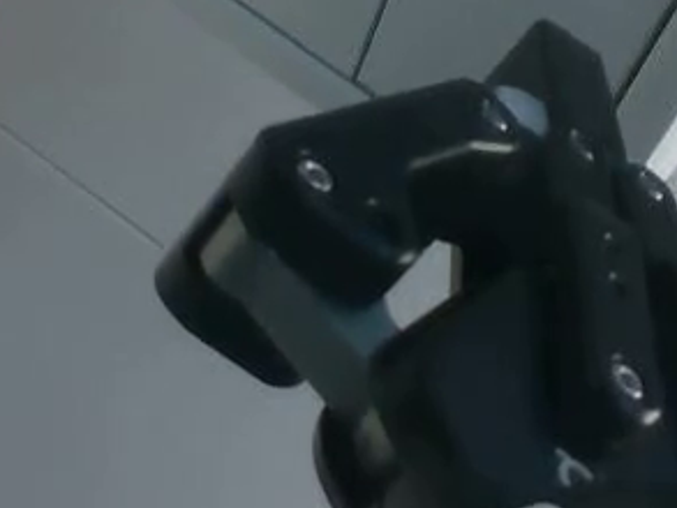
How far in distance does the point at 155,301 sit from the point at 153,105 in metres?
0.20

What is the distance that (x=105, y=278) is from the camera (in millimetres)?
1328

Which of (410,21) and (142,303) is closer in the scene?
(410,21)

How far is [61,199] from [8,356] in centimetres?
15.8

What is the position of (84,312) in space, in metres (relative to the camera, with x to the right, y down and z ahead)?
(-0.239, 0.055, 1.320)

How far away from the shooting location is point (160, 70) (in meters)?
1.38

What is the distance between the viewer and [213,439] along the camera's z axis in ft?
4.22

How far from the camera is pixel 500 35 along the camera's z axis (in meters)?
0.42

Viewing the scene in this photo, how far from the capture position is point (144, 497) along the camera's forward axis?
127.4 centimetres

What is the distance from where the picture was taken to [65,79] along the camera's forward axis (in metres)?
1.38

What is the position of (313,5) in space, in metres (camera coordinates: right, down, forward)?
(-0.008, -0.080, 0.453)

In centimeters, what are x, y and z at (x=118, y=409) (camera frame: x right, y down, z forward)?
(-20.3, 14.4, 129.6)

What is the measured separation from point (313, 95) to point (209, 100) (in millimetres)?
911

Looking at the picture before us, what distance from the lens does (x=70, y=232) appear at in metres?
1.34

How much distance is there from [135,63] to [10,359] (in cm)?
31.2

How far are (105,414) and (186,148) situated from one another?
0.873 feet

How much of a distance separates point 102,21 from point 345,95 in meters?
0.98

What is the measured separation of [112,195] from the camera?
134.8 cm

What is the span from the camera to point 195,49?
1.38 metres
